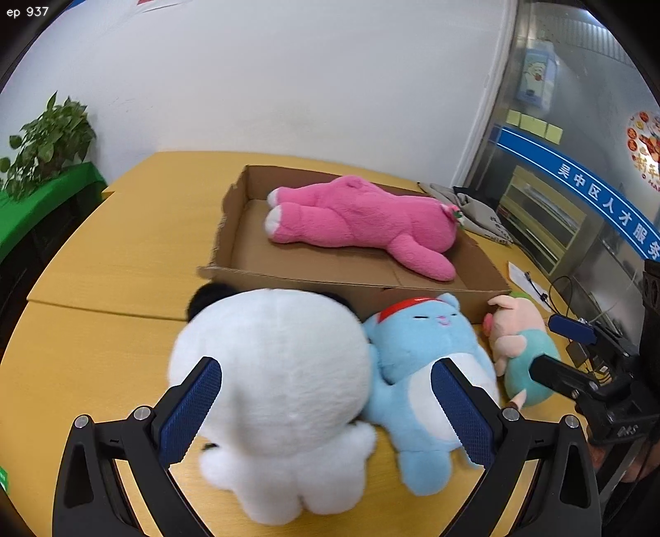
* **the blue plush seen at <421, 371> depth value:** 200 mm.
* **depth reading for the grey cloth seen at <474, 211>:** 738 mm.
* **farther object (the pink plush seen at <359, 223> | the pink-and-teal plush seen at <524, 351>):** The pink plush.
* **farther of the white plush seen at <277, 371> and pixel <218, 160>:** Pixel <218, 160>.
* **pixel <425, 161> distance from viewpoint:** 989 mm.
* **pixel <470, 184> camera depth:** 1051 mm.
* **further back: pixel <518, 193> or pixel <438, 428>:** Pixel <518, 193>.
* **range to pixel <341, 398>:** 147 mm.
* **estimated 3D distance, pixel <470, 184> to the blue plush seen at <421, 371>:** 1210 mm.
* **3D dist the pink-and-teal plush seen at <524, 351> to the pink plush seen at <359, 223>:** 315 mm.
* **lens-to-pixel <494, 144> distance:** 881 mm.
